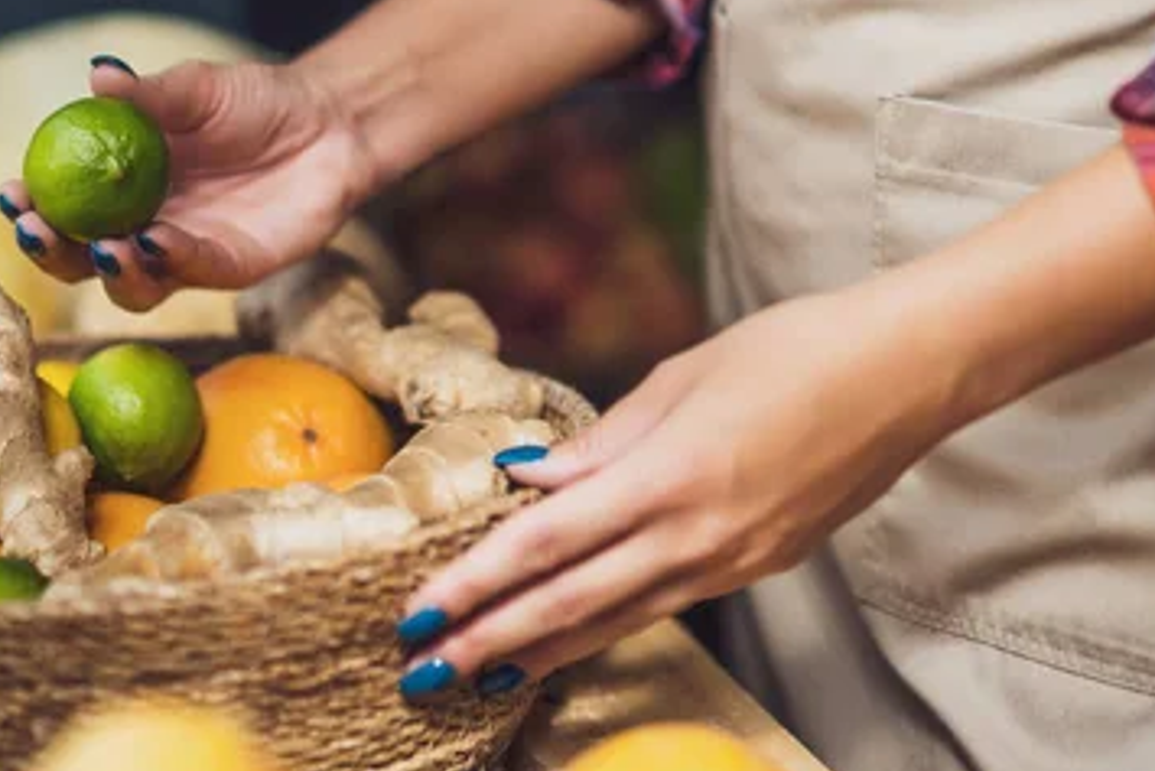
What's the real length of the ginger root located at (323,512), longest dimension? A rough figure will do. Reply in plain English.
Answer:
Looks like 154 millimetres.
